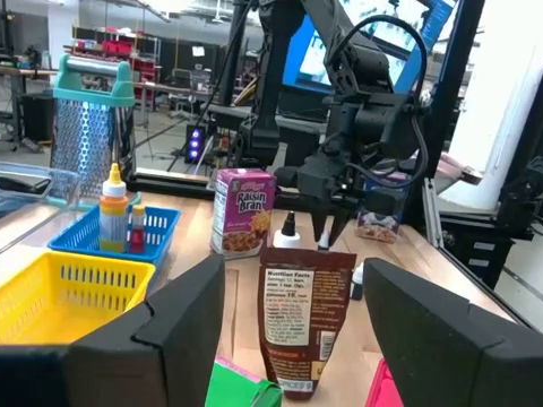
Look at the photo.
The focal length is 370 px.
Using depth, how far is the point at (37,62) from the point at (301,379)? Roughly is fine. 411 cm
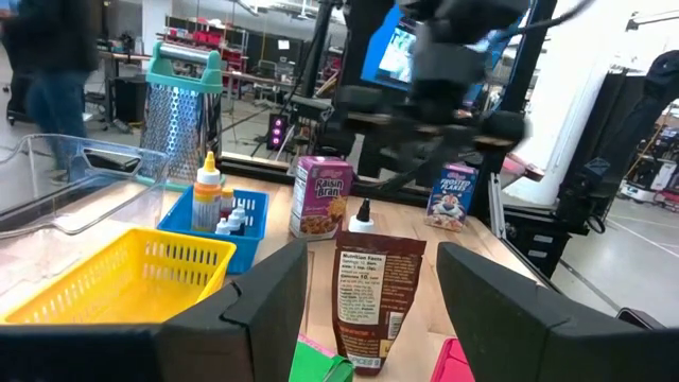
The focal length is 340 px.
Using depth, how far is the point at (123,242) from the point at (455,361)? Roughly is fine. 33 cm
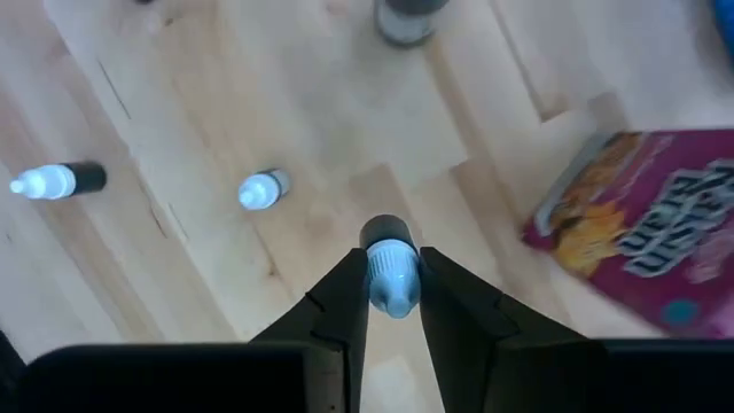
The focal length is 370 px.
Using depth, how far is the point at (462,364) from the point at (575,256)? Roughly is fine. 11 cm
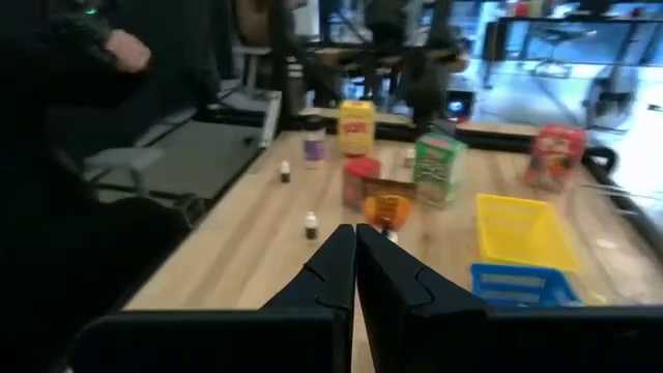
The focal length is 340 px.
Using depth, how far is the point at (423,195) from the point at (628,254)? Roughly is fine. 32 cm
